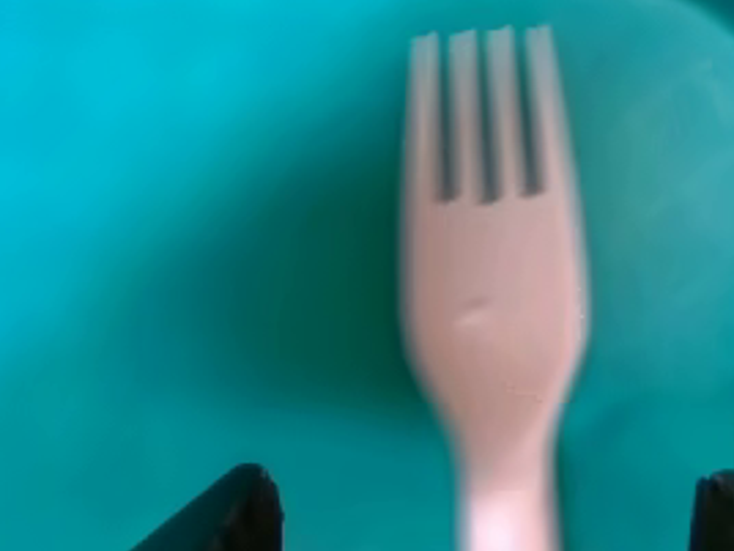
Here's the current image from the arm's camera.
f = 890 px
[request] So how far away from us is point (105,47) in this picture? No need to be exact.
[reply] 140 millimetres.
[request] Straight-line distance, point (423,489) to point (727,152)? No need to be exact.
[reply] 68 millimetres.
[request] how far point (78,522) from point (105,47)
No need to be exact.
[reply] 72 millimetres.
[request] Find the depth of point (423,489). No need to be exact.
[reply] 137 millimetres.
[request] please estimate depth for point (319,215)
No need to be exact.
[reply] 137 millimetres.
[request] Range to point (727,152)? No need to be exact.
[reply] 126 millimetres.
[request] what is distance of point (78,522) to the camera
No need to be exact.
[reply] 146 millimetres.
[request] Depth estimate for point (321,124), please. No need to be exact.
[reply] 136 millimetres.
